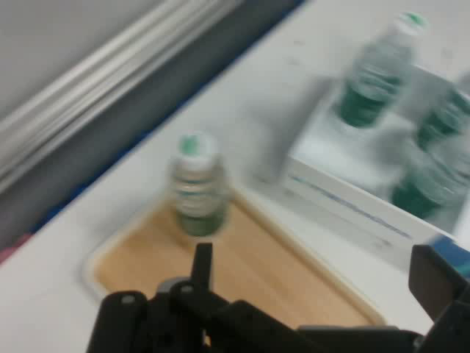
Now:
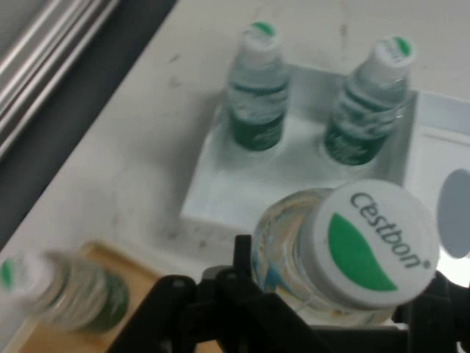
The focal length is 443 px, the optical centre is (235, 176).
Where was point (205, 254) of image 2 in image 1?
[284, 199]
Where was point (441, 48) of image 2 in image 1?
out of view
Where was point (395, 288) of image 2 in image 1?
out of view
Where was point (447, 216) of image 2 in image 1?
out of view
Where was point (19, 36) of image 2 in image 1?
out of view
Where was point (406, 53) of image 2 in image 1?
out of view
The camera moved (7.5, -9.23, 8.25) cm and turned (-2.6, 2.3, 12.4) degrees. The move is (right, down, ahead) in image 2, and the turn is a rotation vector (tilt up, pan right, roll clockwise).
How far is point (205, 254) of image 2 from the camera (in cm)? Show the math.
In image 1: (284, 199)
Lens distortion: small
With the camera's turn undone = (284, 199) rotated by (2.6, -2.3, -12.4) degrees = (268, 170)
Disparity in y = 170 - 254 = -84 px
Pixels from centre = 170 - 176 = -6 px
Depth = (focal length * move down - pixels from centre * move ahead) / disparity = (443 * (-9.23) - (-6) * 8.25) / (-84) = (-4088.89 - (-49.5)) / (-84) = -4039.39 / (-84) = 48.1 cm
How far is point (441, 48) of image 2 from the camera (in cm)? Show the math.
In image 1: out of view, so can't triangulate
Depth by eye ~ 58.3 cm
